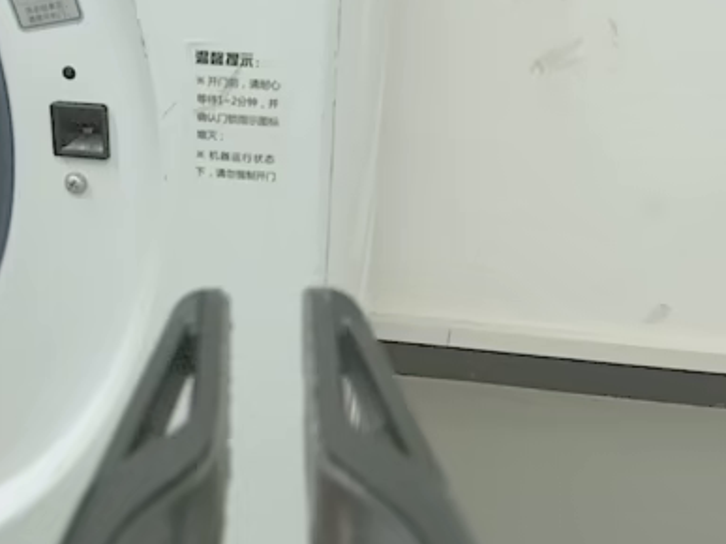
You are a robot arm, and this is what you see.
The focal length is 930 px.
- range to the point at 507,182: 98 centimetres
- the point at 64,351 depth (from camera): 40 centimetres
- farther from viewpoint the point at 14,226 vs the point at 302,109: The point at 14,226
